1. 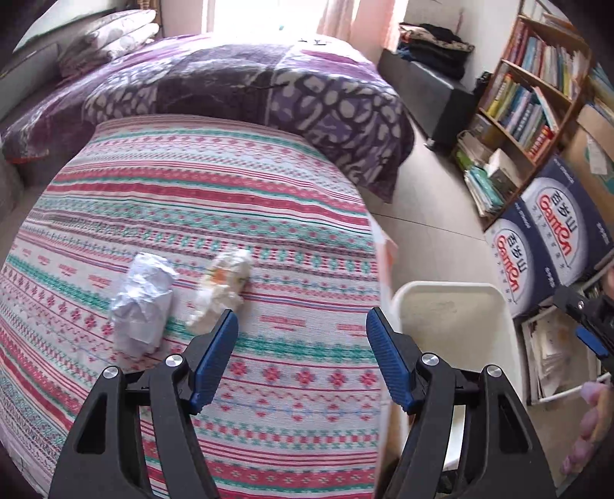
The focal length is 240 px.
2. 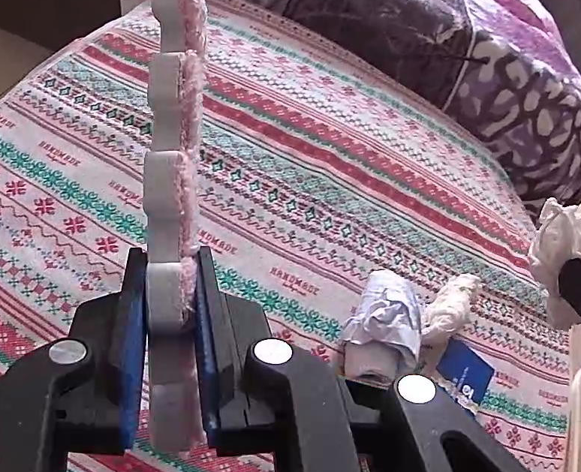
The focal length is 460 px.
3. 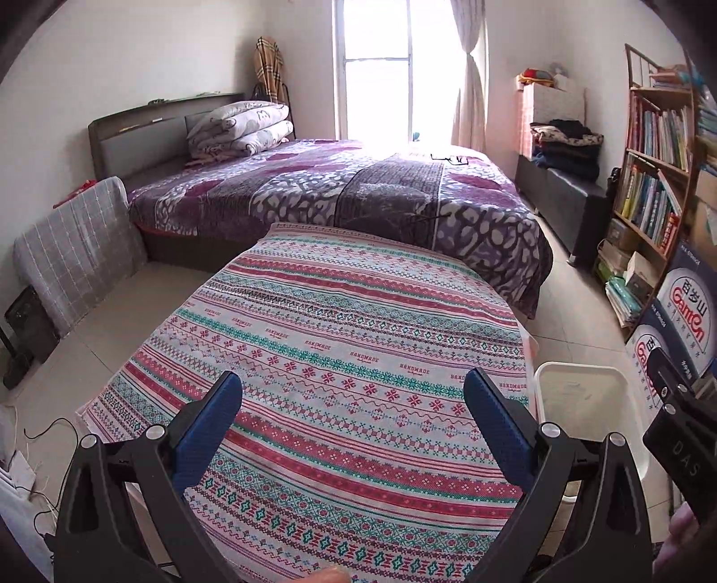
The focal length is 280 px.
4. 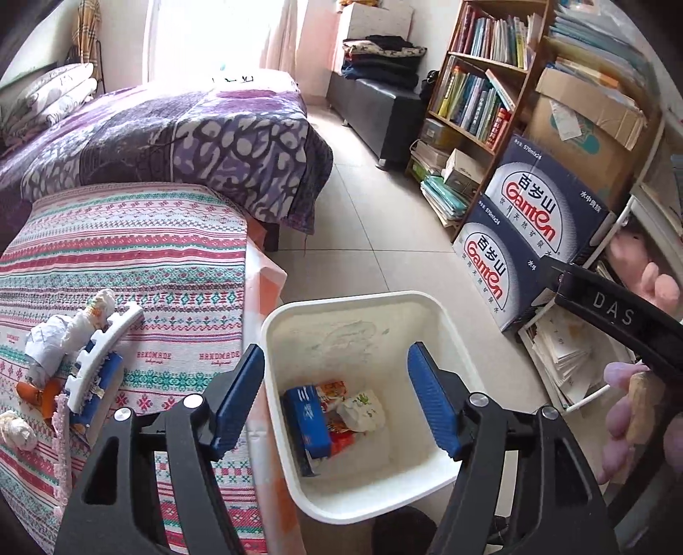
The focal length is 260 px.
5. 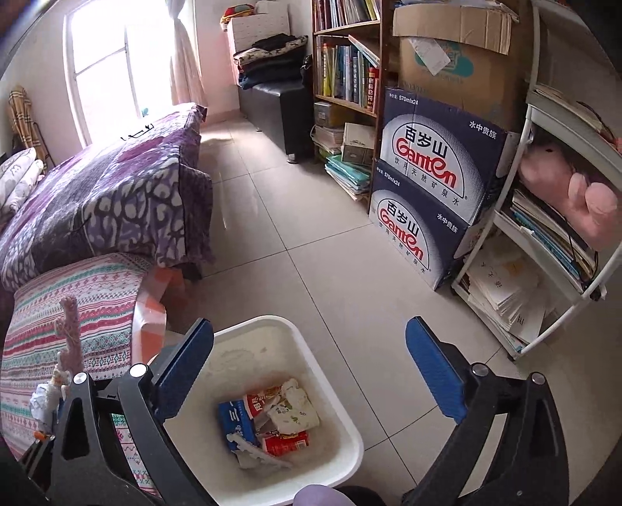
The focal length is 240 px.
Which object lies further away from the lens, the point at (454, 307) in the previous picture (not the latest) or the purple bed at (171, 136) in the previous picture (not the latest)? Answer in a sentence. Of the two, the point at (454, 307) in the previous picture (not the latest) and the purple bed at (171, 136) in the previous picture (not the latest), the farther is the point at (454, 307) in the previous picture (not the latest).
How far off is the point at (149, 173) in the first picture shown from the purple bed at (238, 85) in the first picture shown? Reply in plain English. Straight-line distance, the purple bed at (238, 85) in the first picture shown to the point at (149, 173) in the first picture shown: 25.8 centimeters.
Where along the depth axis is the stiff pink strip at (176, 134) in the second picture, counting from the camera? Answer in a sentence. Along the camera's viewing axis, the stiff pink strip at (176, 134) in the second picture is 10.6 centimeters out.
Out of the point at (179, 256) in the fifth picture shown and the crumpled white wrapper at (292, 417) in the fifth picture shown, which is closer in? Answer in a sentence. Of the point at (179, 256) in the fifth picture shown and the crumpled white wrapper at (292, 417) in the fifth picture shown, the lower depth value goes to the crumpled white wrapper at (292, 417) in the fifth picture shown.
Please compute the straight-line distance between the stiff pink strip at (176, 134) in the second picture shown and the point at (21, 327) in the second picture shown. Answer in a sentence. The stiff pink strip at (176, 134) in the second picture shown and the point at (21, 327) in the second picture shown are 22.0 centimeters apart.
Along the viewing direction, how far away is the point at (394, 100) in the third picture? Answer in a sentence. The range from the camera to the point at (394, 100) in the third picture is 215.5 centimeters.
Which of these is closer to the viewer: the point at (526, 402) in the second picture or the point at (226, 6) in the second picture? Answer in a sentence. The nearer to the camera, of the point at (526, 402) in the second picture and the point at (226, 6) in the second picture, is the point at (526, 402) in the second picture.
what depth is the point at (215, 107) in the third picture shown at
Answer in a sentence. The point at (215, 107) in the third picture shown sits 167.3 centimeters from the camera.
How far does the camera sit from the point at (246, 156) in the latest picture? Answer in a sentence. Relative to the camera, the point at (246, 156) in the latest picture sits at a depth of 130.2 centimeters.
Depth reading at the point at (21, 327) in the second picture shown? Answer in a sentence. The distance between the lens and the point at (21, 327) in the second picture shown is 25.4 centimeters.
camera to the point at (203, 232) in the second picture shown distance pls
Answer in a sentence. The camera is separated from the point at (203, 232) in the second picture shown by 34.6 centimeters.
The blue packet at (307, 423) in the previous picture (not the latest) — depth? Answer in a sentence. Looking through the camera, the blue packet at (307, 423) in the previous picture (not the latest) is about 36.5 centimeters away.
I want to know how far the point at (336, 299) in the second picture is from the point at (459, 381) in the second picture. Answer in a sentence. The straight-line distance between the point at (336, 299) in the second picture and the point at (459, 381) in the second picture is 12.1 centimeters.
